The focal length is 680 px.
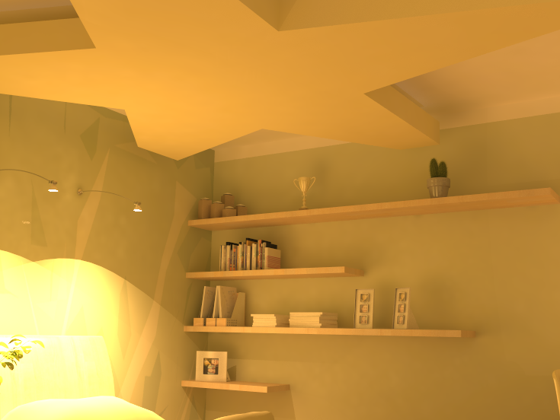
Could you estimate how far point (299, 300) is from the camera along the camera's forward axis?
4.88 metres

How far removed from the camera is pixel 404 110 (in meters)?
3.90

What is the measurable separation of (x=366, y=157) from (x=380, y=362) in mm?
1420

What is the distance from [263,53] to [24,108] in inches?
67.5

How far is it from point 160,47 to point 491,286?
2.49 meters

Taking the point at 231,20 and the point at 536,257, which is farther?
the point at 536,257

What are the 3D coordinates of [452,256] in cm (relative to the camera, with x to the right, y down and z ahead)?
(110, 30, 434)

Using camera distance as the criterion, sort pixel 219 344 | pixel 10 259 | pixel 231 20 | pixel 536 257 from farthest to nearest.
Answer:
pixel 219 344 → pixel 536 257 → pixel 10 259 → pixel 231 20

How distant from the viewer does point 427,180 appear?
4.29 meters

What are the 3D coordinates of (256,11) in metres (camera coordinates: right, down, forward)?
(-0.09, -0.77, 2.64)

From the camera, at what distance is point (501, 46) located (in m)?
2.89

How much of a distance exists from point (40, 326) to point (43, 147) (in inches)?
41.9

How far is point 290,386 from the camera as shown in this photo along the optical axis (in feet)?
15.7

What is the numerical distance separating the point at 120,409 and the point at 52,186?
3.96ft

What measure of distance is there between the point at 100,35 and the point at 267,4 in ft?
2.36

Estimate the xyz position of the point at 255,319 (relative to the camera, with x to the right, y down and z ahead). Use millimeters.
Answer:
(-171, 766, 4705)

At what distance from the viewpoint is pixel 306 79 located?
3.29m

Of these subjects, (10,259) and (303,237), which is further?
(303,237)

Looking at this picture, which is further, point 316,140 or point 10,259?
point 316,140

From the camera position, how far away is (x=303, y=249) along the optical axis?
16.2 ft

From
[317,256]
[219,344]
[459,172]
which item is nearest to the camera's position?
[459,172]

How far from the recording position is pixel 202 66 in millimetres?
3160

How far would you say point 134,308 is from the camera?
181 inches
